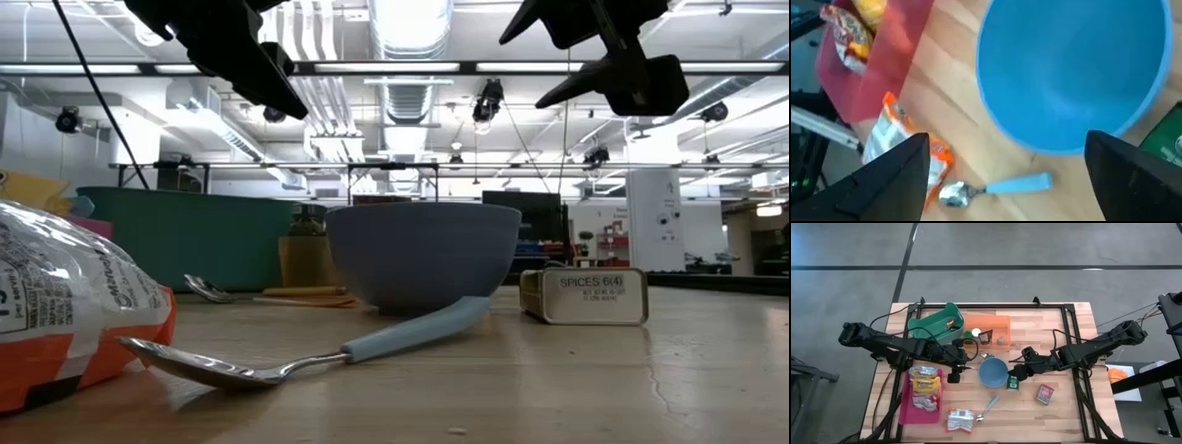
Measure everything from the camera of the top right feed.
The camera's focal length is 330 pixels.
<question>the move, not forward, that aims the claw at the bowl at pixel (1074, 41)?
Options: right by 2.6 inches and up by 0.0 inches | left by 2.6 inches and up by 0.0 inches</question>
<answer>right by 2.6 inches and up by 0.0 inches</answer>
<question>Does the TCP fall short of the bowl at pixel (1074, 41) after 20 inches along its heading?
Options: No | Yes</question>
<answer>No</answer>
